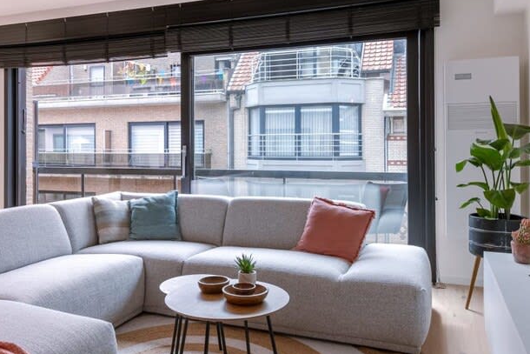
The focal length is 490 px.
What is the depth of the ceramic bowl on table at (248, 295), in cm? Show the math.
Edge pixels: (222, 293), (267, 292)
True span: about 19.3 cm
Span in pixels = sqrt((267 - 222)^2 + (293 - 292)^2) = 45 px
Depth = focal length * true span / span in pixels = 490 * 19.3 / 45 = 210.2 cm
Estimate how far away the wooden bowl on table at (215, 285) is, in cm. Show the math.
Edge pixels: (197, 282), (229, 282)
True span: about 14.9 cm
Span in pixels = 229 - 197 = 32 px
Depth = focal length * true span / span in pixels = 490 * 14.9 / 32 = 228.2 cm
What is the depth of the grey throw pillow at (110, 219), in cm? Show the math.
Edge pixels: (110, 196), (110, 242)
True span: about 35.6 cm
Span in pixels = 242 - 196 = 46 px
Depth = focal length * true span / span in pixels = 490 * 35.6 / 46 = 379.2 cm
